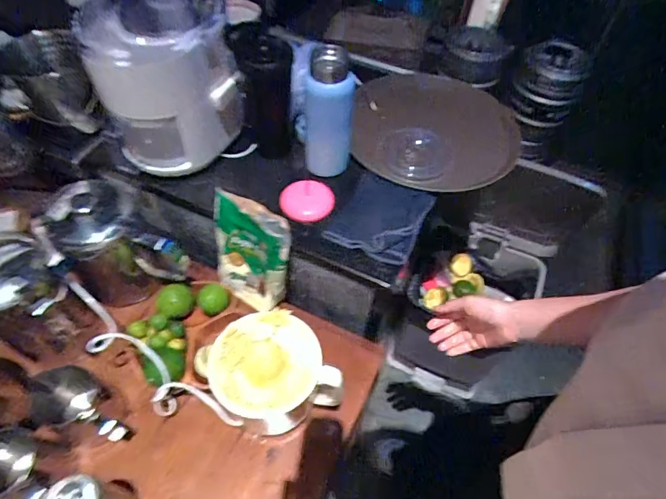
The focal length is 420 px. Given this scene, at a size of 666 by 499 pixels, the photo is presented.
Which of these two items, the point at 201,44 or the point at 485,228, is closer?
the point at 201,44

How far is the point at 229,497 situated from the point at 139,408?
0.612ft

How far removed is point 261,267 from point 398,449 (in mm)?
775

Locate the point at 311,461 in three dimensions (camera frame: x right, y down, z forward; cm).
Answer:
(-5.9, 56.7, 112.9)

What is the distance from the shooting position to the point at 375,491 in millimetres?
1120

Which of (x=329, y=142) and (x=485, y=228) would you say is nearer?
(x=329, y=142)

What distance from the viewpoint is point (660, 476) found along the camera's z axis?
200mm

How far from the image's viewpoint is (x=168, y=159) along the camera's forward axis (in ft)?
2.215

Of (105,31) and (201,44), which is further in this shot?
(105,31)

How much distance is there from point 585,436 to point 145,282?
0.659m

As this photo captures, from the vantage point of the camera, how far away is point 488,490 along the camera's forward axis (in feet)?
3.670

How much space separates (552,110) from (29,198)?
1350 mm

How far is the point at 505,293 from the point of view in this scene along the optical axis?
3.685 feet

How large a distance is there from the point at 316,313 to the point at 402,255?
213mm

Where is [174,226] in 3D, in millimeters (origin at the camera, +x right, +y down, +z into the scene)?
(-290, -43, 770)

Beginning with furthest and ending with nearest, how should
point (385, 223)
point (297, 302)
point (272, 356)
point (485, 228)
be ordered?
point (485, 228)
point (297, 302)
point (385, 223)
point (272, 356)

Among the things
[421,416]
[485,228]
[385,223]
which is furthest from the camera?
[421,416]

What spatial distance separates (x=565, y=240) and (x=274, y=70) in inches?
34.01

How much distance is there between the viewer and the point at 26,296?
19.72 inches

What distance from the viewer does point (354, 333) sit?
71.0 centimetres

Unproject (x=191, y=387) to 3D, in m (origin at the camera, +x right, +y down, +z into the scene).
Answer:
(-0.197, 0.193, 0.588)

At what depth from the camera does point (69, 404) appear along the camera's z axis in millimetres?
592

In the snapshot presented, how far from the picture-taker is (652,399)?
223mm
